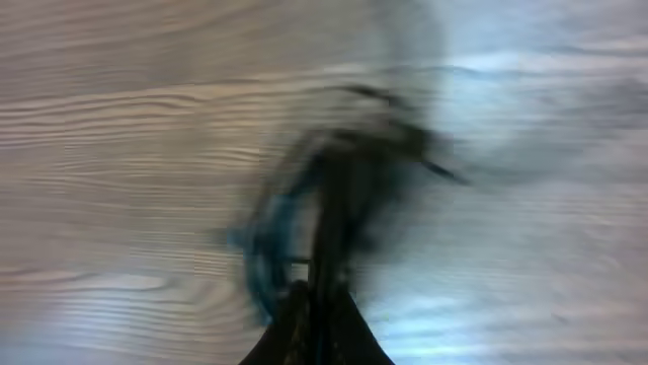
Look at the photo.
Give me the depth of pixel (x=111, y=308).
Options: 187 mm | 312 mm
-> 312 mm
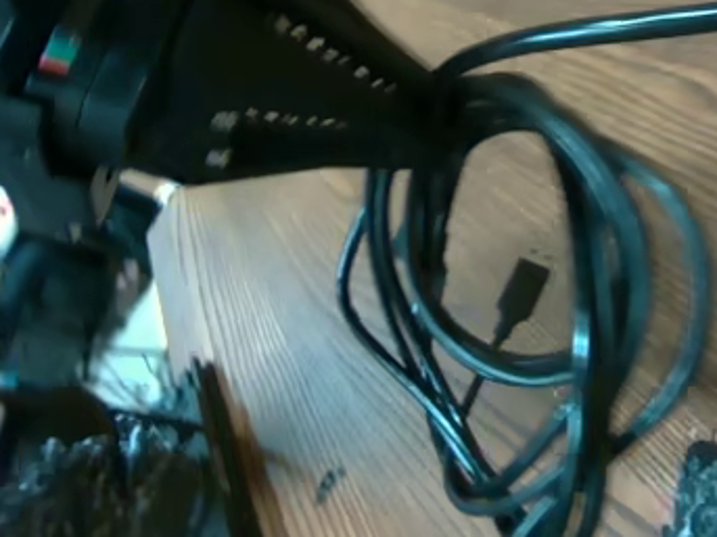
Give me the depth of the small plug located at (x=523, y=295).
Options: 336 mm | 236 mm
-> 336 mm
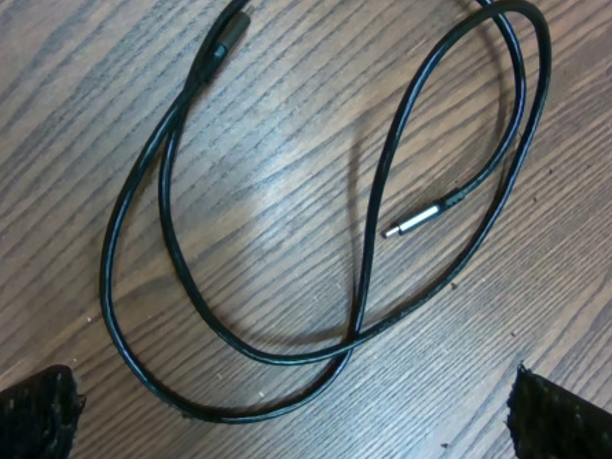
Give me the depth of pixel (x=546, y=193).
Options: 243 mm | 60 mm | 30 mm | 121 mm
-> 243 mm
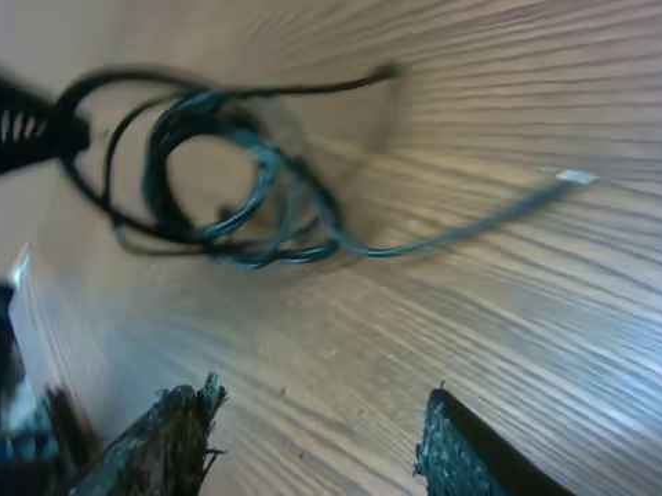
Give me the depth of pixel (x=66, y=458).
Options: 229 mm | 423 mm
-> 423 mm
